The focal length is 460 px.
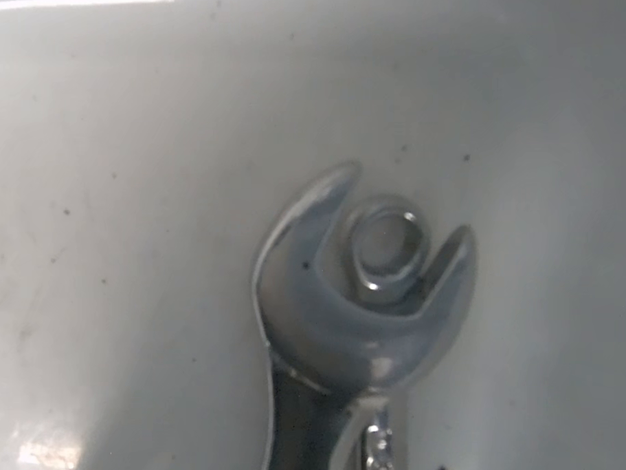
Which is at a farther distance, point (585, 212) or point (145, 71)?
point (585, 212)

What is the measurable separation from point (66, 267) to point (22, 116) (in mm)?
26

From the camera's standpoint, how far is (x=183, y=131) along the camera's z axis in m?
0.08

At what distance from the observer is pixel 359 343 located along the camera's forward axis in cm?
9.2

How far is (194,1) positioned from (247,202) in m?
0.03

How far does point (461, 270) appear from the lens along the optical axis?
0.316ft

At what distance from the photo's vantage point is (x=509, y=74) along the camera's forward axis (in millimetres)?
93

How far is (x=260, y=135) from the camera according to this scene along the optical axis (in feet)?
0.28

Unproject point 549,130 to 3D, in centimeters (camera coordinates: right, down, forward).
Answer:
(3.7, -1.5, 9.6)

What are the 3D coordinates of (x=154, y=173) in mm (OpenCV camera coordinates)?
(-29, -10, 81)

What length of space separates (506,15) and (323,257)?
0.148ft

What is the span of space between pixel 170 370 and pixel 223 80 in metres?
0.05

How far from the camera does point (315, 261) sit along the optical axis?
90 millimetres

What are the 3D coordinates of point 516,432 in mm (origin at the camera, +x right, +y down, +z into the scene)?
(39, 38, 105)

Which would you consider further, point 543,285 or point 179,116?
point 543,285

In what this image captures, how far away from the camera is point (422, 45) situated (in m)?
0.09

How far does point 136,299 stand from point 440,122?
61mm

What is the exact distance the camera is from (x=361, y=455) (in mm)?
98

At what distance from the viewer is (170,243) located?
0.09 m

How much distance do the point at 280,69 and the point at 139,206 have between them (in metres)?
0.03
